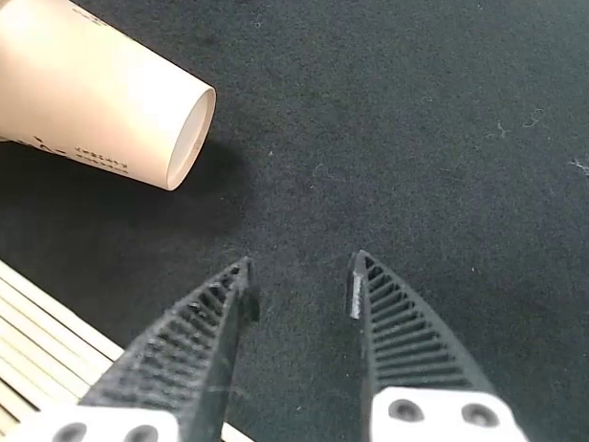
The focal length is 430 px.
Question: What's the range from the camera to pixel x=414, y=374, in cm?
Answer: Around 9.3 centimetres.

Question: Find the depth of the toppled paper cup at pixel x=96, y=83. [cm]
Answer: Around 16.6 centimetres.

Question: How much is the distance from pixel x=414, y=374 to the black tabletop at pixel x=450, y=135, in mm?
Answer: Around 188 millimetres.

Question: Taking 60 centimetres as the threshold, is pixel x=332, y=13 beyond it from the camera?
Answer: No.

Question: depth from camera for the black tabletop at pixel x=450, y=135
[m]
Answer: Around 0.250 metres.

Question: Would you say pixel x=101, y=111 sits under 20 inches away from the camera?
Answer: Yes.

